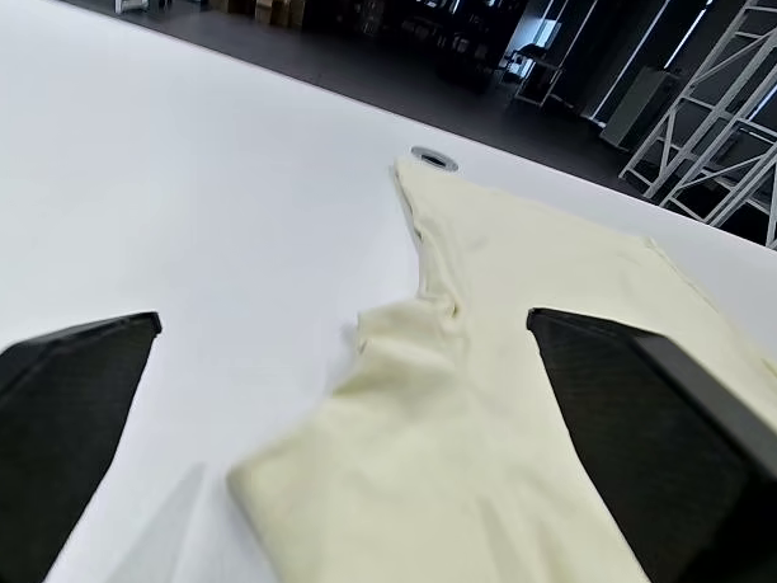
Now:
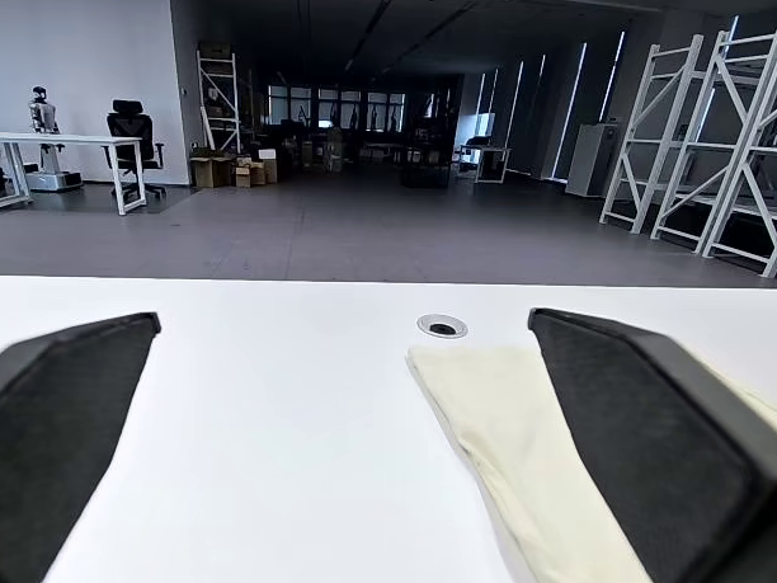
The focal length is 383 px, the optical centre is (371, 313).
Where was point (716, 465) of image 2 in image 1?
on the gripper
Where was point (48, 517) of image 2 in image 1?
on the gripper
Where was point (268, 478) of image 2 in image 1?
[228, 181]
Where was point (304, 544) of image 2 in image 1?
[250, 224]
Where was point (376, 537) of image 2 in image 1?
[318, 242]
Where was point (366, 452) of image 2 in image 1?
[328, 200]
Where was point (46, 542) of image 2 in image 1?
on the gripper
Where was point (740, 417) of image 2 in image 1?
on the gripper
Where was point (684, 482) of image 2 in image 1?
on the gripper
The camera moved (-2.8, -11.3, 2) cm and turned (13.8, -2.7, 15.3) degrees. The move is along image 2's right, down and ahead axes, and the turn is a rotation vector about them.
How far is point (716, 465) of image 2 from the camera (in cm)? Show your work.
Same point in image 1: it moves with the camera, so can't triangulate
Estimated depth ≈ 4.9 cm
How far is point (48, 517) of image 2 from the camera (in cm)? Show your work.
Same point in image 1: it moves with the camera, so can't triangulate
Estimated depth ≈ 6.0 cm
